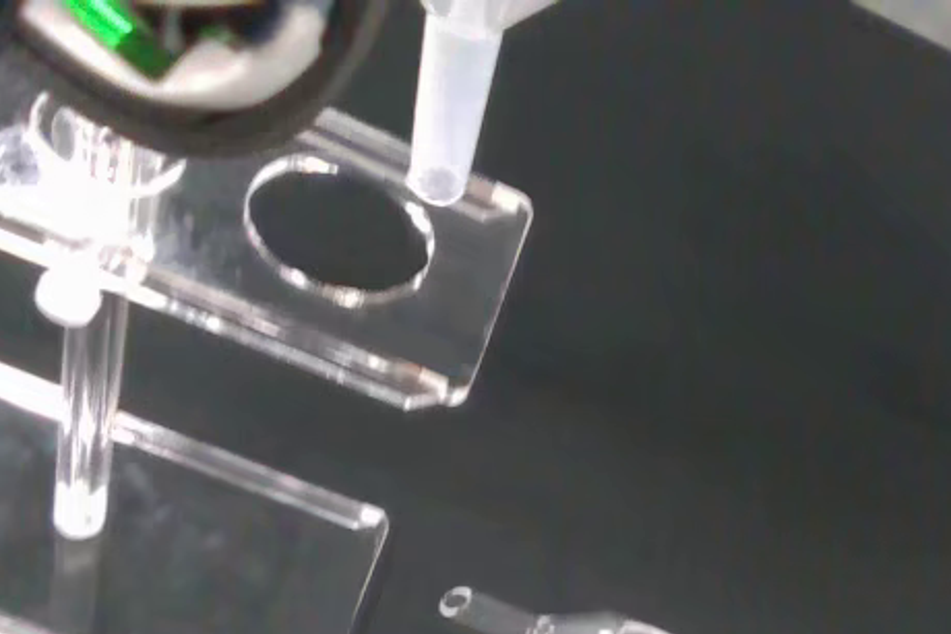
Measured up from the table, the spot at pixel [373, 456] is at 0 cm.
